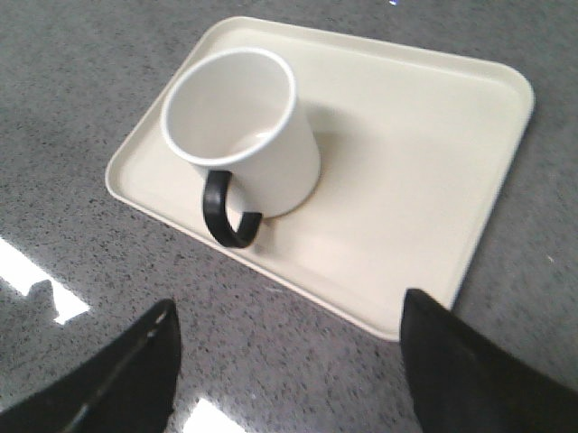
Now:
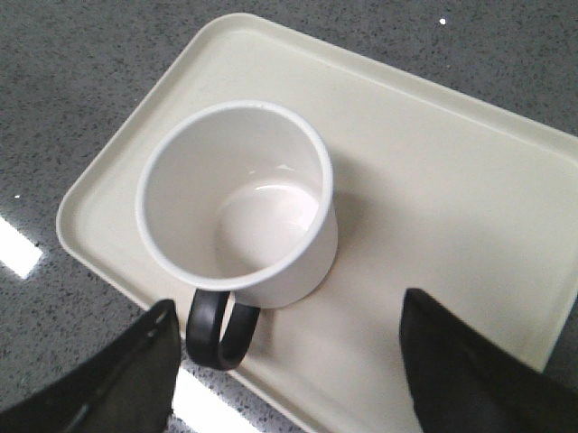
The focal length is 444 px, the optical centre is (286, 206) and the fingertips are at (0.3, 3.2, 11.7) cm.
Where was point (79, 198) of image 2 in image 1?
[122, 162]
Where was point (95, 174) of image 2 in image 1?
[133, 143]
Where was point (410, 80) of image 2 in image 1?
[367, 43]
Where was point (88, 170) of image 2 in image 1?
[127, 140]
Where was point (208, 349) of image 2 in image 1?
[220, 219]
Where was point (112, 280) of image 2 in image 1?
[151, 212]
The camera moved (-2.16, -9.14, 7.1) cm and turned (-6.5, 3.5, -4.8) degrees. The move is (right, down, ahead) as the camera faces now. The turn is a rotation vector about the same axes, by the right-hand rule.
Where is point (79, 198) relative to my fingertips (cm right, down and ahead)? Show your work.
Same point in image 1: (122, 162)
Lens distortion: small
With the camera's turn undone = (122, 162) rotated by (6.5, -3.5, 4.8) degrees = (93, 93)
Shift in y = 93 - 198 = -105 px
Pixels from centre = 93 - 206 = -113 px
Depth = (focal length × move down - pixels from centre × move ahead) / shift = (444 × (-9.14) - (-113) × 7.1) / (-105) = (-4058.16 - (-802.3)) / (-105) = -3255.86 / (-105) = 31.0 cm
Right of the camera ≈ -14.3 cm
Down from the camera ≈ -0.5 cm
Offset = (right, down, depth) - fingertips = (-14.3, -0.5, 31.0) - (0.3, 3.2, 11.7) = (-14.6, -3.7, 19.3) cm
Is that point where the fingertips would close? no
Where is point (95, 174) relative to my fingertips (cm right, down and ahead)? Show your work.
Same point in image 1: (133, 143)
Lens distortion: small
With the camera's turn undone = (133, 143) rotated by (6.5, -3.5, 4.8) degrees = (106, 74)
Shift in y = 74 - 174 = -100 px
Pixels from centre = 74 - 206 = -132 px
Depth = (focal length × move down - pixels from centre × move ahead) / shift = (444 × (-9.14) - (-132) × 7.1) / (-100) = (-4058.16 - (-937.2)) / (-100) = -3120.96 / (-100) = 31.2 cm
Right of the camera = (x - centre x) × depth / focal length = (95 - 286) × 31.2 / 444 = -13.4 cm
Down from the camera = (y - centre y) × depth / focal length = (174 - 206) × 31.2 / 444 = -2.2 cm
Offset = (right, down, depth) - fingertips = (-13.4, -2.2, 31.2) - (0.3, 3.2, 11.7) = (-13.7, -5.4, 19.5) cm
Is that point where the fingertips would close? no
